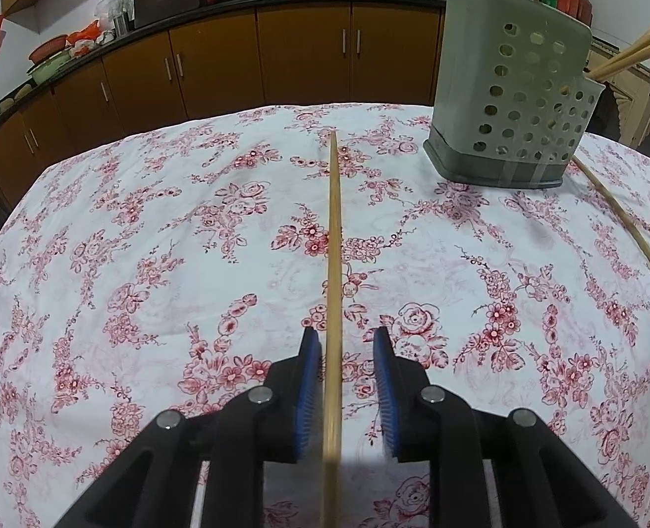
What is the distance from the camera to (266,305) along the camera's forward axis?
145 mm

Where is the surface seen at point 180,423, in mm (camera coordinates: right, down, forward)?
(-38, 41, 65)

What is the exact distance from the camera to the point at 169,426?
0.063 meters

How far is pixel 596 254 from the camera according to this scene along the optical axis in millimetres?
156

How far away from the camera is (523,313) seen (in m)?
0.134

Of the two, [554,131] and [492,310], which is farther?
[554,131]

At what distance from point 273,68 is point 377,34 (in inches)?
18.23

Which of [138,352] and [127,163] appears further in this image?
[127,163]

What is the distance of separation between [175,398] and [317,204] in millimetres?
138

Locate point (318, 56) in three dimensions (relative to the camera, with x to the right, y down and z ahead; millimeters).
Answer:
(-43, -870, 1062)

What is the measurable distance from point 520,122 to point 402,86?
126.2 centimetres

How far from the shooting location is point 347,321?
0.138m

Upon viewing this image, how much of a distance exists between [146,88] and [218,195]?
4.481 feet

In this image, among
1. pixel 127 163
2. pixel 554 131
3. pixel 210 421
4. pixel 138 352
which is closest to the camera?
pixel 210 421

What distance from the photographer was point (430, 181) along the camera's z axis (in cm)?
20.4

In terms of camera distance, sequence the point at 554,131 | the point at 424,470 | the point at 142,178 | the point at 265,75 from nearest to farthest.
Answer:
the point at 424,470
the point at 554,131
the point at 142,178
the point at 265,75

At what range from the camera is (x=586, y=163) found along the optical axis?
241mm

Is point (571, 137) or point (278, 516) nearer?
point (278, 516)

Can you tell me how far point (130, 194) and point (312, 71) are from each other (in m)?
1.190

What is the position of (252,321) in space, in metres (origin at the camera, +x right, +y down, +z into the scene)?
(-0.034, 0.027, 0.140)

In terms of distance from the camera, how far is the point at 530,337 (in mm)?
125

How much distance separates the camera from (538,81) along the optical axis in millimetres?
132

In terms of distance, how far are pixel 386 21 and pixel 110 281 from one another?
4.360ft
